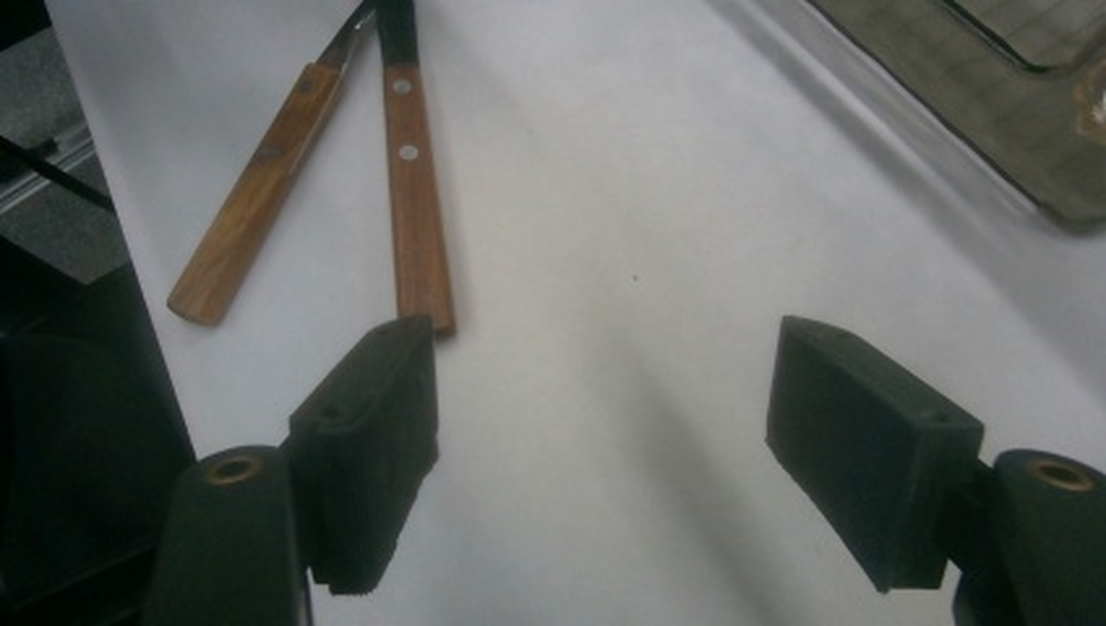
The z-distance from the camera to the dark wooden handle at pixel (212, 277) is 18.1 cm.
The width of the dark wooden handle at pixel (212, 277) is 1.6 cm.
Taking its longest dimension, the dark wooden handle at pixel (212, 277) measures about 9.7 cm.
